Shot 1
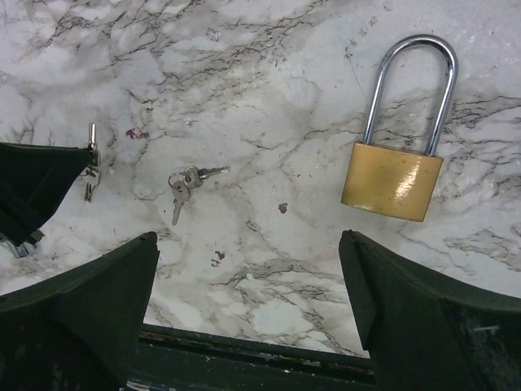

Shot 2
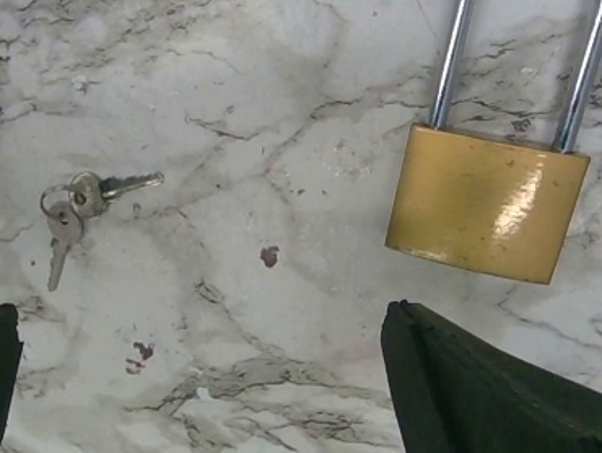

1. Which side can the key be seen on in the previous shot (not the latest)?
left
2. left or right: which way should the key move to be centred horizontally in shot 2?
right
